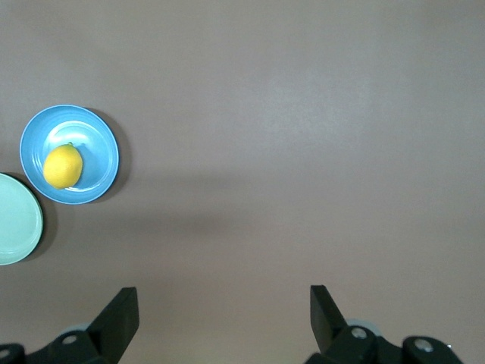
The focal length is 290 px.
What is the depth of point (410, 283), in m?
0.630
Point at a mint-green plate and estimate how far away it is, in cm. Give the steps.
Pixel: (20, 212)
Endpoints: (21, 183), (21, 259)
Apparent size = 259 - 183 = 76 px
Actual size: about 16.4 cm
Distance from the camera = focal length * actual size / apparent size = 290 * 16.4 / 76 = 62.6 cm
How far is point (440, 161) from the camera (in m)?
0.593
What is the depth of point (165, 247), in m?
0.632
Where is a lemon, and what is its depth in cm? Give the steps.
Pixel: (63, 164)
Endpoints: (51, 150), (74, 184)
Apparent size = sqrt((74 - 51)^2 + (184 - 150)^2) = 41 px
Actual size: about 7.4 cm
Distance from the camera = focal length * actual size / apparent size = 290 * 7.4 / 41 = 52.3 cm
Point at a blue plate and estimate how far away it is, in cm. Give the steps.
Pixel: (61, 124)
Endpoints: (20, 154), (118, 154)
Apparent size = 118 - 20 = 98 px
Actual size: about 20.1 cm
Distance from the camera = focal length * actual size / apparent size = 290 * 20.1 / 98 = 59.5 cm
